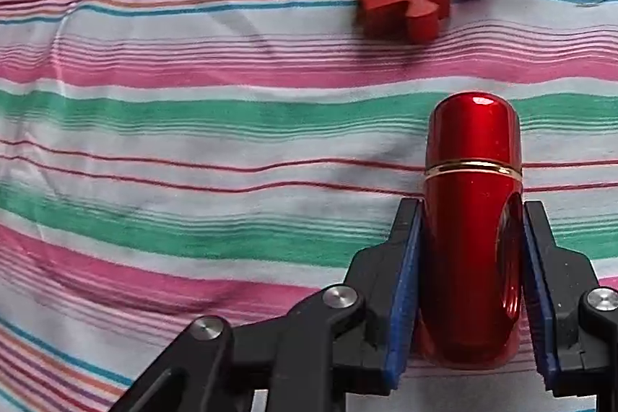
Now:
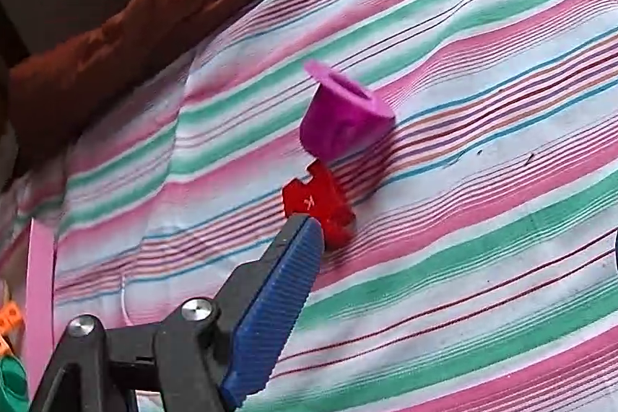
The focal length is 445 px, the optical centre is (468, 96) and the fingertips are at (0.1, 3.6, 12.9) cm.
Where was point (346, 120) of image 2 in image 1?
out of view
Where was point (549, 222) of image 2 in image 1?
out of view
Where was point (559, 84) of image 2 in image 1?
out of view
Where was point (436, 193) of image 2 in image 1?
[565, 28]
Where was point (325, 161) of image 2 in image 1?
out of view
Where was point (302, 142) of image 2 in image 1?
out of view
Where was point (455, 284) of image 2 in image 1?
[571, 141]
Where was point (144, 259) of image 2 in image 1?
out of view
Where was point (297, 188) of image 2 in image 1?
out of view
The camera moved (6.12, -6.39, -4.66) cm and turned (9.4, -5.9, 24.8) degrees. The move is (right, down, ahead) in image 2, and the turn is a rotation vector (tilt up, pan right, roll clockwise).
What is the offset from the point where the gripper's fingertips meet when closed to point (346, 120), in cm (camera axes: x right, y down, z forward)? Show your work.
Same point in image 1: out of view, so can't triangulate
Depth by eye ≈ 22.7 cm
Right of the camera ≈ -6.4 cm
Down from the camera ≈ 1.2 cm
Offset = (right, down, depth) − fingertips = (-6.4, 1.2, 22.7) − (0.1, 3.6, 12.9) = (-6.5, -2.4, 9.8) cm
Is that point where the fingertips would close? no
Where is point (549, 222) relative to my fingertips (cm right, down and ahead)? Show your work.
Same point in image 1: out of view, so can't triangulate
Depth by eye ≈ 18.8 cm
Right of the camera ≈ 3.5 cm
Down from the camera ≈ 5.5 cm
Offset = (right, down, depth) − fingertips = (3.5, 5.5, 18.8) − (0.1, 3.6, 12.9) = (3.4, 1.9, 5.9) cm
Is that point where the fingertips would close? no
